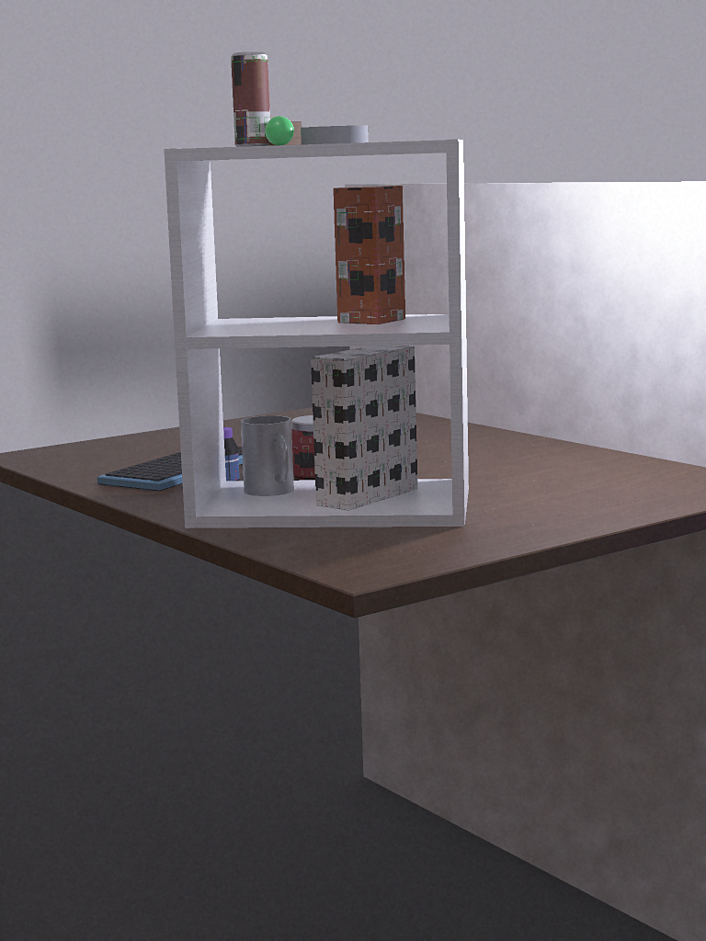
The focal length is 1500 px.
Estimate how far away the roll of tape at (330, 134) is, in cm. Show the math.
Actual span ~ 9.2 cm
Edges: (300, 135), (367, 134)
Apparent span = sqrt((367 - 300)**2 + (135 - 134)**2) = 67 px
Distance = focal length * actual span / apparent span = 1500 * 9.2 / 67 = 206.0 cm
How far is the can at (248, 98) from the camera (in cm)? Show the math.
Actual span ~ 5.2 cm
Edges: (232, 99), (268, 98)
Apparent span = sqrt((268 - 232)**2 + (99 - 98)**2) = 36 px
Distance = focal length * actual span / apparent span = 1500 * 5.2 / 36 = 216.7 cm
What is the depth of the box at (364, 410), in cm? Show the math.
Actual span ~ 22.7 cm
Edges: (362, 348), (368, 504)
Apparent span = sqrt((368 - 362)**2 + (504 - 348)**2) = 156 px
Distance = focal length * actual span / apparent span = 1500 * 22.7 / 156 = 218.3 cm
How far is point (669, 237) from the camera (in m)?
2.440
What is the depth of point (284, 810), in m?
3.247
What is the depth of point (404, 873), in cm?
294.4
